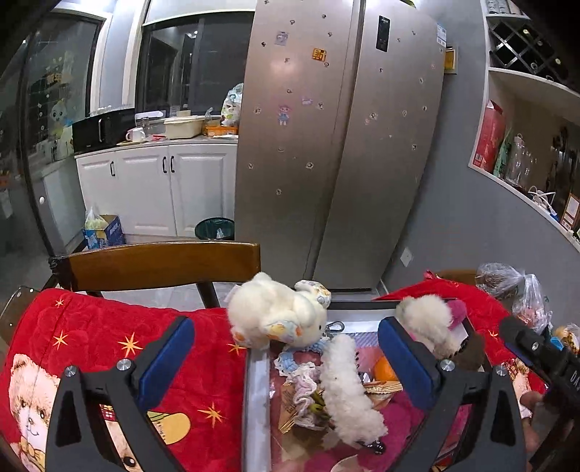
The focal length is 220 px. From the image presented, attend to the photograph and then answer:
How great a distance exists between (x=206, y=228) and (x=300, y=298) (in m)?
1.274

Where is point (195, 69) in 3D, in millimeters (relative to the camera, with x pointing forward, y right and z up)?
(1179, -688, 1383)

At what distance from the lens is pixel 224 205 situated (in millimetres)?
1408

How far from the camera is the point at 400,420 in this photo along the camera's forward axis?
0.121 meters

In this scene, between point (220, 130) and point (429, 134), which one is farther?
point (220, 130)

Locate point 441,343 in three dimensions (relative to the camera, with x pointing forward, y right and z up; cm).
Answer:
(18.1, 16.8, -10.0)

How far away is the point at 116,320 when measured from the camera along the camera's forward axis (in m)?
0.216

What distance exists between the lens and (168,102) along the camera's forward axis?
4.299 feet

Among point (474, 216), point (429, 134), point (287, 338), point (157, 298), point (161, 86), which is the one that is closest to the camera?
point (287, 338)

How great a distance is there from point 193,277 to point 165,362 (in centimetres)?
33.6

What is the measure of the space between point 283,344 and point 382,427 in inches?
5.69

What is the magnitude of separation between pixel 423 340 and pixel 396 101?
3.188ft

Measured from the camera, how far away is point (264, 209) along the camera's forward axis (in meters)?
1.013

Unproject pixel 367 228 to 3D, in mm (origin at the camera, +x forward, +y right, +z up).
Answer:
(1096, 424, 113)

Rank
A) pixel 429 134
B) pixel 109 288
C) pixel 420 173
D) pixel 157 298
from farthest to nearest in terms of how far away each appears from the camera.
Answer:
pixel 157 298
pixel 420 173
pixel 429 134
pixel 109 288

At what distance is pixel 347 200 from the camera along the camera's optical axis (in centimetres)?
100.2

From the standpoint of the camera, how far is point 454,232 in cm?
79.7

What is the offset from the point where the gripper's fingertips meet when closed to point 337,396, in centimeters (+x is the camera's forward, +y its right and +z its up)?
(0.1, 3.7, -6.9)

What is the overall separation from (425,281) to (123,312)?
1.484 feet

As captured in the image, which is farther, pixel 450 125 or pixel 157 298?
pixel 157 298

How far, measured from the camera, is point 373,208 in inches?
40.68

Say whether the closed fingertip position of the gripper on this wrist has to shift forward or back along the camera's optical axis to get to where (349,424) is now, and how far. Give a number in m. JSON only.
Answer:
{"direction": "back", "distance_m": 0.024}

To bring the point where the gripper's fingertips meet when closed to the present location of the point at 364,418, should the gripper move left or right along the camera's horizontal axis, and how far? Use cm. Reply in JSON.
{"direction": "right", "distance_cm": 5.1}

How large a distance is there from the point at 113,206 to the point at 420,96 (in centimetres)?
204.7

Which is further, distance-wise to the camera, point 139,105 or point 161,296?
point 139,105

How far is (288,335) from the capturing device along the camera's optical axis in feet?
0.523

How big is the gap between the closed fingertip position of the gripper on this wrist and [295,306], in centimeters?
4.3
